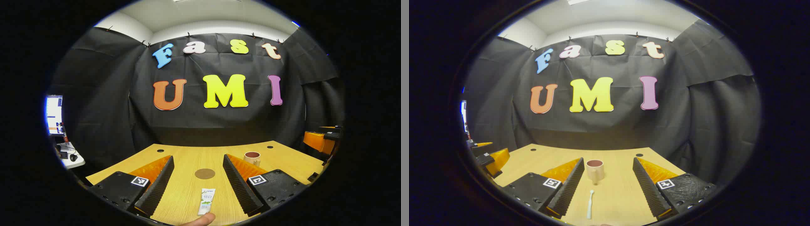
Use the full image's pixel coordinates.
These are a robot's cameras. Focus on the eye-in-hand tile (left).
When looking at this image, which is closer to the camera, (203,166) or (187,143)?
(203,166)

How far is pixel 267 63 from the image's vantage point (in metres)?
0.66

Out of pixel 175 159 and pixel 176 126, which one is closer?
pixel 175 159

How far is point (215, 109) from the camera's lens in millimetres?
724

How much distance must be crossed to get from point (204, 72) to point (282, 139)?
96.5 centimetres

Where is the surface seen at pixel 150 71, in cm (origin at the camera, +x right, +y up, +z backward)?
(-43.7, 44.1, -74.7)

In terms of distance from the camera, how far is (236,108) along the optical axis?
70.6 centimetres

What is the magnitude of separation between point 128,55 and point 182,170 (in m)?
1.09

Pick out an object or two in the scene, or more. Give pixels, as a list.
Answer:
- wooden desk (282,157)
- lit monitor (53,114)
- small white table (73,160)

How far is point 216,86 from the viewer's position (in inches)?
28.26

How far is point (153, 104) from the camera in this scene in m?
0.75

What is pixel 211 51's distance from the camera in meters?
0.73

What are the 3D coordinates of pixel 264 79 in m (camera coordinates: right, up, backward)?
(0.562, 0.350, -0.671)

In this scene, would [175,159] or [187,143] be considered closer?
[175,159]

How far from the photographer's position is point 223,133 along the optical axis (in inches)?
28.55

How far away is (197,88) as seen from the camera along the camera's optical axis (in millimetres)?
745

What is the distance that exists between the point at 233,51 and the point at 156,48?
0.78 metres

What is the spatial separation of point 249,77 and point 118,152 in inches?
48.72
